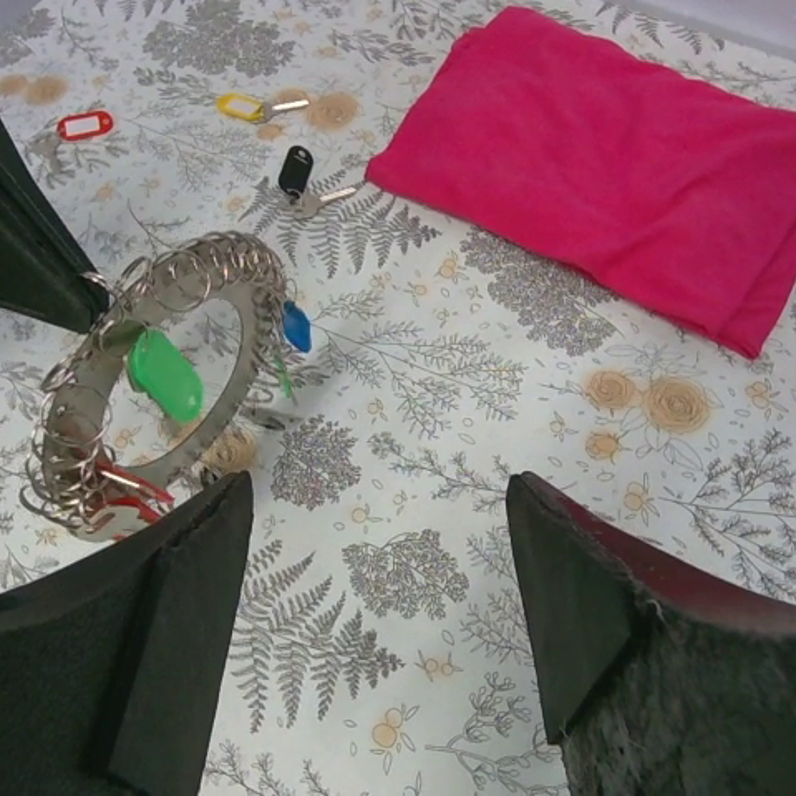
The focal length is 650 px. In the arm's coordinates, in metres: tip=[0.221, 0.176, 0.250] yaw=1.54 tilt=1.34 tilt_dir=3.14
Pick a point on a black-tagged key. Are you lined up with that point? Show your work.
Black-tagged key: at (299, 165)
Spot straight below the gripper: (434, 629)
Gap right in the picture ≈ -0.095 m
Gap up in the picture ≈ 0.350 m
Picture right, in the arm's axes = (cos(yaw), sin(yaw)) = (cos(1.54), sin(1.54)) = (0.031, 1.000)
Picture up, in the arm's axes = (-sin(yaw), cos(yaw)) = (-1.000, 0.031)
Move = gap right × picture right + gap up × picture up = -0.095 × (0.031, 1.000) + 0.350 × (-1.000, 0.031) = (-0.353, -0.084) m
New position = tip + move = (0.221, 0.176) + (-0.353, -0.084) = (-0.132, 0.092) m
Length of the move = √((-0.353)² + (-0.084)²) = 0.363 m
Lined up (within 0.02 m)? 0.363 ≥ 0.02, so no
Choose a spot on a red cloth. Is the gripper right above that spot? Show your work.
Red cloth: at (619, 166)
Spot straight below the gripper: (434, 629)
Gap right in the picture ≈ 0.146 m
Gap up in the picture ≈ 0.318 m
Picture right, in the arm's axes = (cos(yaw), sin(yaw)) = (cos(1.54), sin(1.54)) = (0.031, 1.000)
Picture up, in the arm's axes = (-sin(yaw), cos(yaw)) = (-1.000, 0.031)
Move = gap right × picture right + gap up × picture up = 0.146 × (0.031, 1.000) + 0.318 × (-1.000, 0.031) = (-0.313, 0.156) m
New position = tip + move = (0.221, 0.176) + (-0.313, 0.156) = (-0.092, 0.332) m
Length of the move = √((-0.313)² + 0.156²) = 0.350 m
Lined up (within 0.02 m)? 0.350 ≥ 0.02, so no
